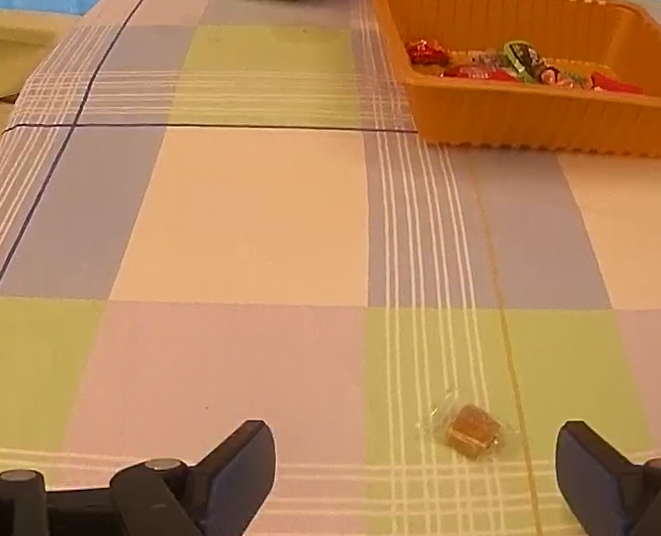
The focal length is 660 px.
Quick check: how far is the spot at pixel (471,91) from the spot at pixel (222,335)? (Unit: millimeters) About 220 mm apart.
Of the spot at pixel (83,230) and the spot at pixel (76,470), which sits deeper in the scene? The spot at pixel (83,230) is the more distant one.
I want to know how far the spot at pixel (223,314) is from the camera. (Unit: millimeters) That's 361 mm.
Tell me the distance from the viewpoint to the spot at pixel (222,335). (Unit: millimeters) 351 mm.
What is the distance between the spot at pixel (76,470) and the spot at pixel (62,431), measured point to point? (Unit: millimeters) It comes to 25 mm.
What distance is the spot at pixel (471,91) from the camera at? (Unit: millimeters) Its depth is about 413 mm.
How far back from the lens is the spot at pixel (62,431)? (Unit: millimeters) Depth: 302 mm.
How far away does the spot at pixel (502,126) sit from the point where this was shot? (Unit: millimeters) 454 mm or so.
